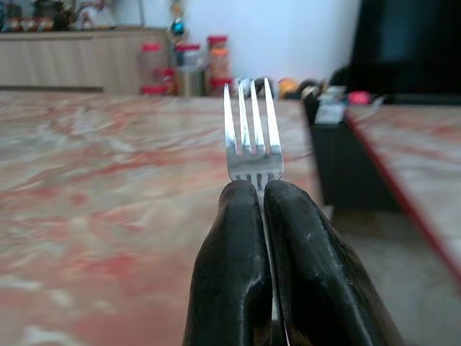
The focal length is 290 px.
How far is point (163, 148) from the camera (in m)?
0.46
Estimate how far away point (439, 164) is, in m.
0.39
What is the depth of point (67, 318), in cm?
19.2
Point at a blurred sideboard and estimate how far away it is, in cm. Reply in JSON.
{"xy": [78, 58], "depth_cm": 94.4}
